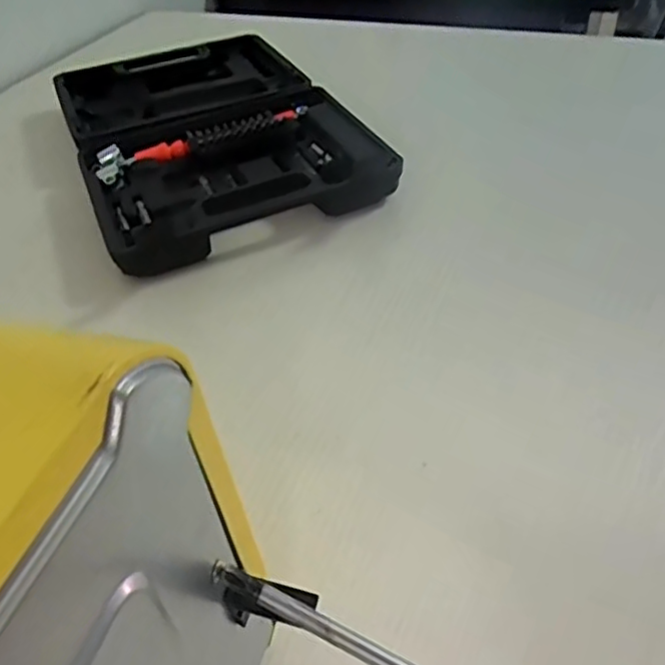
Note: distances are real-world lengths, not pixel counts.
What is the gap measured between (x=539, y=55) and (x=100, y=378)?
0.753 meters

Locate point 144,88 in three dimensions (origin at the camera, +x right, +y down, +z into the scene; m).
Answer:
(-0.185, -0.240, 0.634)

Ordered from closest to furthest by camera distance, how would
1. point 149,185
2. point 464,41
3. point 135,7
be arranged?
1. point 149,185
2. point 464,41
3. point 135,7

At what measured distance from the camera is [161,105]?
1.938ft

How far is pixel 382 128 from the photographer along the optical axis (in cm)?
88.9

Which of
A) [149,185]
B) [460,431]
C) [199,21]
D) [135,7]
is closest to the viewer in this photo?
[149,185]

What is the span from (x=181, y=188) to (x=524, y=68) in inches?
19.31

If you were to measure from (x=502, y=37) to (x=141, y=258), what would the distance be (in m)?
0.508

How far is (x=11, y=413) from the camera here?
11.4 centimetres

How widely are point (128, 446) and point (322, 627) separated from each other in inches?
3.10

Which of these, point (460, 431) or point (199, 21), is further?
point (199, 21)

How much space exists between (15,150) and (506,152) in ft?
2.167

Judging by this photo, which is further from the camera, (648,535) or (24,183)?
(648,535)

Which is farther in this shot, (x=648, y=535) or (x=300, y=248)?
(x=648, y=535)

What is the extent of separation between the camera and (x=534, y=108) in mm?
866

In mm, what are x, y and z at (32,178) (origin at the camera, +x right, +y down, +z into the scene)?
(-256, -131, 549)

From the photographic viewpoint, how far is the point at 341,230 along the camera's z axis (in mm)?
468

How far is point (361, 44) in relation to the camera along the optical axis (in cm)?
78.5

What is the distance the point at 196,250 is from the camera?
0.432 metres

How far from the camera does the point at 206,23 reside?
0.902 metres

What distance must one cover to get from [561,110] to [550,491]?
0.485 meters

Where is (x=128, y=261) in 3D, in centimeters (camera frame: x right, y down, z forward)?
(-13.2, -4.6, 41.7)

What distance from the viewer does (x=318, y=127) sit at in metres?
0.522
